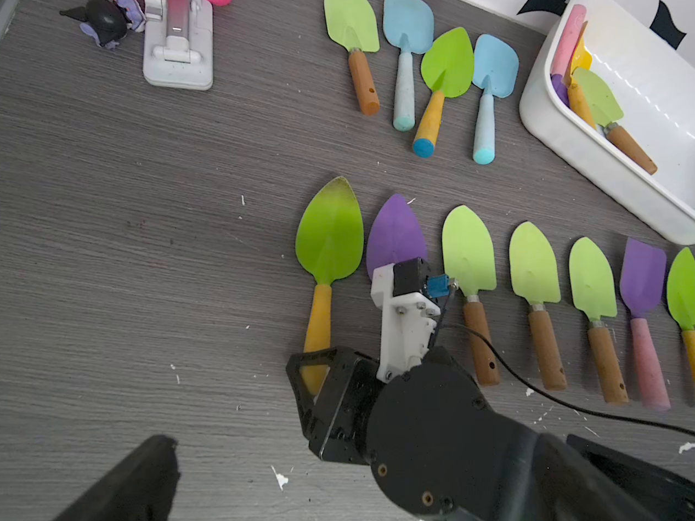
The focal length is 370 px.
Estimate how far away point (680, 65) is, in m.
0.560
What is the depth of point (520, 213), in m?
0.476
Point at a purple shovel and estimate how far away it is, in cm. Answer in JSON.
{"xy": [394, 230], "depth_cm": 40.0}
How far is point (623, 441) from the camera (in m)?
0.426
